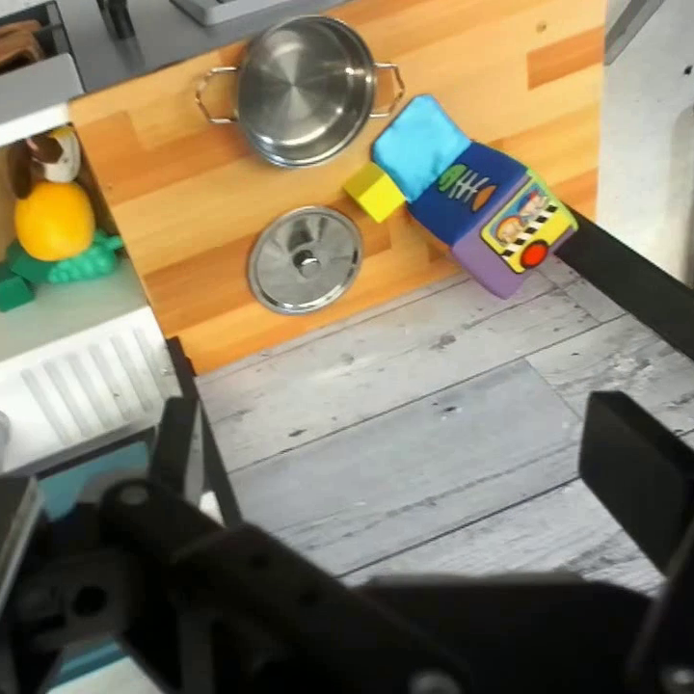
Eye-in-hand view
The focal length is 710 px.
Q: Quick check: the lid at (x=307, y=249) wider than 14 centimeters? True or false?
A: False.
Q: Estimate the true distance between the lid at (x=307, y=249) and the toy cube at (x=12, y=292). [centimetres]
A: I get 24.4 centimeters.
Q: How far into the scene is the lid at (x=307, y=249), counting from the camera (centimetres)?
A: The lid at (x=307, y=249) sits about 54.9 centimeters away.
